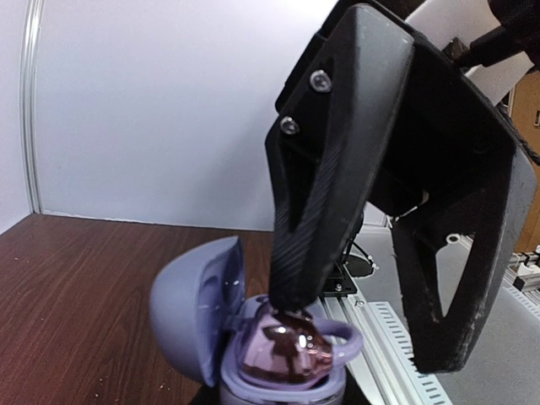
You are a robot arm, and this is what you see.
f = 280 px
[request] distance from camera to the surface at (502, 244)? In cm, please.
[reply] 6.3 cm.
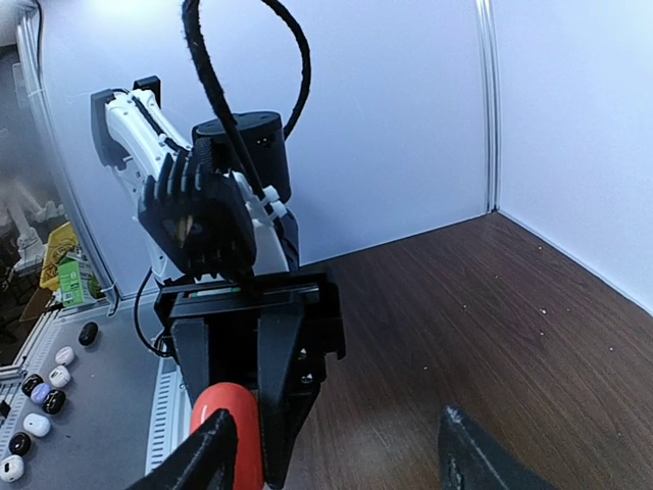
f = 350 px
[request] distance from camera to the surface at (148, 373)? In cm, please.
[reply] 52.0 cm.
